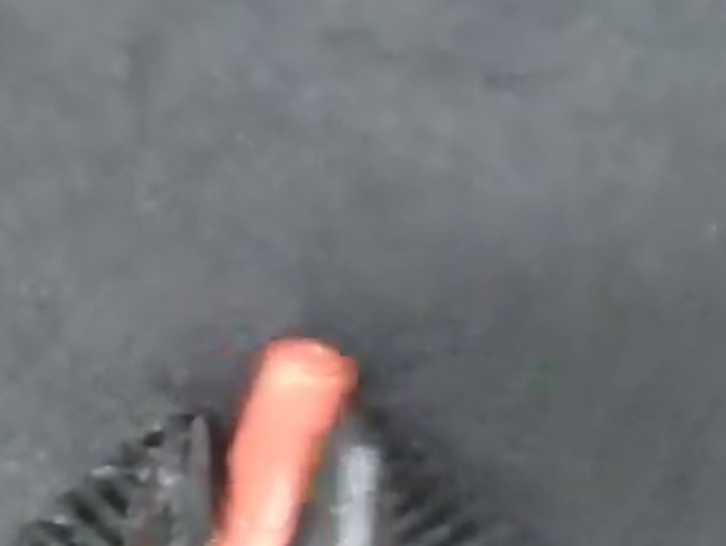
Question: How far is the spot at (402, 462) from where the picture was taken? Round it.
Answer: 11 centimetres

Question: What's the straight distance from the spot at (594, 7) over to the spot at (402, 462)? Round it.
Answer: 5 centimetres

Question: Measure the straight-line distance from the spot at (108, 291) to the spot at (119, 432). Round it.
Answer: 2 centimetres

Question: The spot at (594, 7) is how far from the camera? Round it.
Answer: 10 centimetres

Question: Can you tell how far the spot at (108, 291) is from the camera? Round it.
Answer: 11 centimetres

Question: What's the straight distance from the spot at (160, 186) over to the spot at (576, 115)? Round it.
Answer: 4 centimetres

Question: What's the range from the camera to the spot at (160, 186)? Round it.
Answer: 11 centimetres

